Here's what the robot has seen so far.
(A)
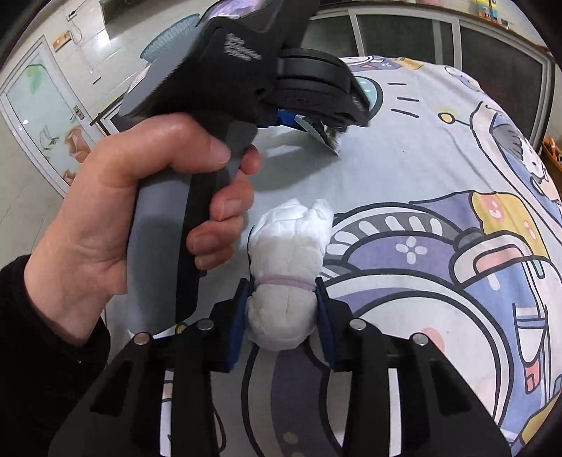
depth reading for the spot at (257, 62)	5.8 centimeters
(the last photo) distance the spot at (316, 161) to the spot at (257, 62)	13.4 centimeters
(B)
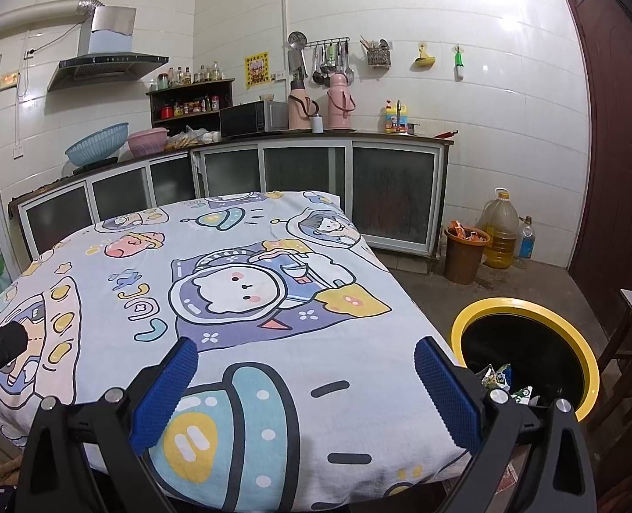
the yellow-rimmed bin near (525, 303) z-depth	36.9 centimeters
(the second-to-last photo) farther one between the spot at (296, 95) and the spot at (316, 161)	The spot at (316, 161)
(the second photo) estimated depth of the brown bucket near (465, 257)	128.2 centimeters
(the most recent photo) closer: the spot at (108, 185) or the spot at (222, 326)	The spot at (222, 326)
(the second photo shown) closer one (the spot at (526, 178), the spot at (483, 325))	The spot at (483, 325)
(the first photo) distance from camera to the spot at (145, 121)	6.2 centimeters
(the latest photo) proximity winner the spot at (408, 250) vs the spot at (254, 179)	The spot at (408, 250)
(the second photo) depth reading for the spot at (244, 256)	44.8 centimeters
